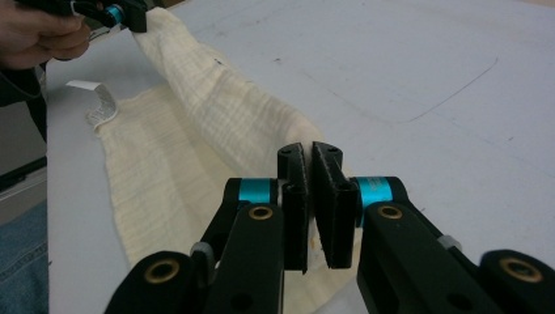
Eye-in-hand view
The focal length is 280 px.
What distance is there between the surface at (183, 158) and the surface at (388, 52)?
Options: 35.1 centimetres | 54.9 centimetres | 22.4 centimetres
22.4 centimetres

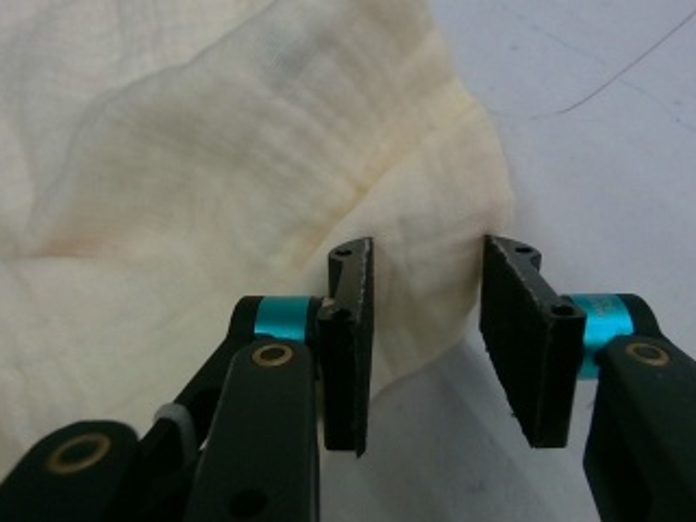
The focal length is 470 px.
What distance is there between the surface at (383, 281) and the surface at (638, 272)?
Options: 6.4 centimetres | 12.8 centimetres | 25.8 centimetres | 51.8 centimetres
6.4 centimetres

